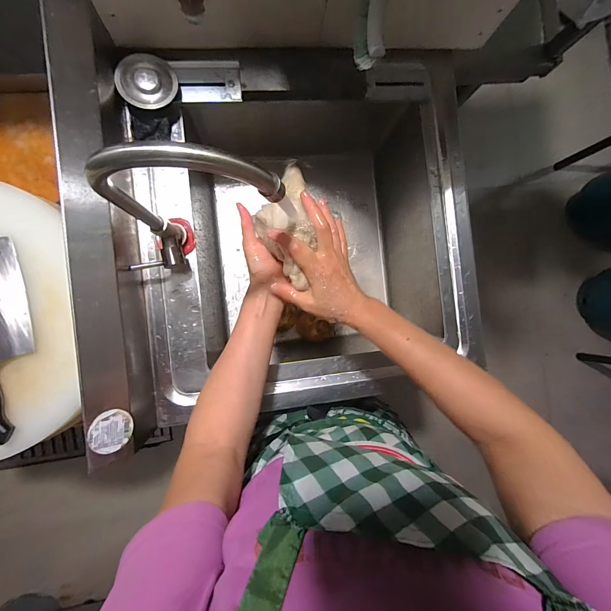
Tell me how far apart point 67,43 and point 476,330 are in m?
0.682

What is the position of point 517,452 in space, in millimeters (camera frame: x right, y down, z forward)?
(196, 135, 291)

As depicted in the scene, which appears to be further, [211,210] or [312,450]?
[211,210]

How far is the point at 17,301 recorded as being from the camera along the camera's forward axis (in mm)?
447

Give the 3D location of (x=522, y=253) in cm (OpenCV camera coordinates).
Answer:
(101.5, -24.5, 147.5)

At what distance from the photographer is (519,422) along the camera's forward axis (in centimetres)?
29.8

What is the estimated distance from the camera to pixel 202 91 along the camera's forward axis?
0.477 m

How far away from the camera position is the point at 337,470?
10.37 inches

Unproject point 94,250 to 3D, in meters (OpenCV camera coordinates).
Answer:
(-0.246, -0.064, 0.368)

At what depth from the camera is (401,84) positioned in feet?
1.738

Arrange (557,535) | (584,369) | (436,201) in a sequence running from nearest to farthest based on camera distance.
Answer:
(557,535), (436,201), (584,369)

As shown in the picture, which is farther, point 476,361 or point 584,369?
point 584,369

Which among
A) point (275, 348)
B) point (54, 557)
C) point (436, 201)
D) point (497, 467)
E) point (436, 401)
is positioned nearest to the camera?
point (497, 467)

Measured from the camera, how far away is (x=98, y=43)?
428 mm

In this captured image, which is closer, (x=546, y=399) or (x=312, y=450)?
(x=312, y=450)

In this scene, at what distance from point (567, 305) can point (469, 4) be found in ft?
4.907

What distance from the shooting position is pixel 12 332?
17.31 inches

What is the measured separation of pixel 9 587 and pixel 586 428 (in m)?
2.460

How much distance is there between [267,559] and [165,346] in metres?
0.359

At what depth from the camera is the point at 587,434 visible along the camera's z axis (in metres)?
1.522

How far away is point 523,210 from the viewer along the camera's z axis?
1428 millimetres

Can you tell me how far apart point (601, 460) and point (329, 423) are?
1.834m

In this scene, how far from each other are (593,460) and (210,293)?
1.985 metres
